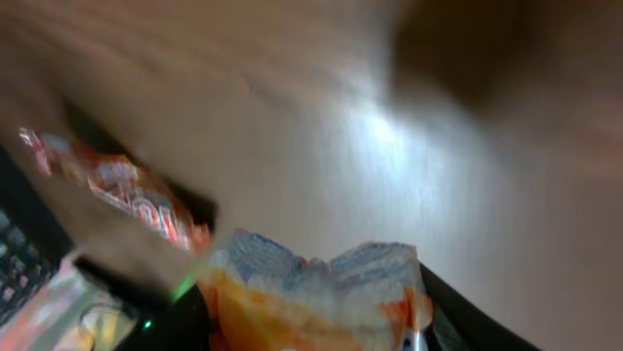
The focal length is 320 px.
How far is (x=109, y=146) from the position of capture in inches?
10.88

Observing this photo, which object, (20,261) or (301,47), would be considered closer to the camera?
(301,47)

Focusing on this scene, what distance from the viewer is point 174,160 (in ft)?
0.791

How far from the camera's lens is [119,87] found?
0.220 m

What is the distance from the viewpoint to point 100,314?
0.531 meters

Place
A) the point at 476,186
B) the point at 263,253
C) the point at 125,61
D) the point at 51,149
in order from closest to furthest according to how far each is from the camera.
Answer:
the point at 263,253
the point at 476,186
the point at 125,61
the point at 51,149

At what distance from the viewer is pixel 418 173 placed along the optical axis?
0.495ft

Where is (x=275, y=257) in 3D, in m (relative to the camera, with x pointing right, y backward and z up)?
(-0.009, -0.086, -0.023)

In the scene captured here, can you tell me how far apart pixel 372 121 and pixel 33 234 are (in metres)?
0.544

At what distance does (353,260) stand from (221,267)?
0.035m

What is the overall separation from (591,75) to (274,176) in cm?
15.3

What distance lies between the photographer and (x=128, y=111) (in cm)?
23.2

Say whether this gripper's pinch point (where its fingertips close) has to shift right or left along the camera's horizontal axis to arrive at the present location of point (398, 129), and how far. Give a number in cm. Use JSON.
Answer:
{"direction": "right", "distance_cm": 4.1}

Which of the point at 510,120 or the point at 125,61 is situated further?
the point at 125,61

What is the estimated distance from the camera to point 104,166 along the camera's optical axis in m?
0.258

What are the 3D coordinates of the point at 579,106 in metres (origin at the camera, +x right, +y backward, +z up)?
(0.093, -0.107, 0.023)

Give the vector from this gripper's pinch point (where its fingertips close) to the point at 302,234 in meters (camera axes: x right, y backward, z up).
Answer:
(-0.004, -0.127, -0.007)

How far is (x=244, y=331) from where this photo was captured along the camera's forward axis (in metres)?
0.074

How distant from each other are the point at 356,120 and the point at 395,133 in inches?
0.75

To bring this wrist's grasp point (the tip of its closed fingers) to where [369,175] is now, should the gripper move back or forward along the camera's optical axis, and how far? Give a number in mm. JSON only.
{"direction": "forward", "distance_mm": 70}

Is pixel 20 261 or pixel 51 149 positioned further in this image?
pixel 20 261

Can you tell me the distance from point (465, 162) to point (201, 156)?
0.169 meters

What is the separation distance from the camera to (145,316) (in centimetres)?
51.9

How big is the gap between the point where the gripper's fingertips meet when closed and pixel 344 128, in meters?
0.085

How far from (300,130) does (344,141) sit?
25 mm

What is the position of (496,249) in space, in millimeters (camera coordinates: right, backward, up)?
(93, -155, -37)

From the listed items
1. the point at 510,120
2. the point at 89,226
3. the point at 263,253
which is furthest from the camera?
the point at 89,226
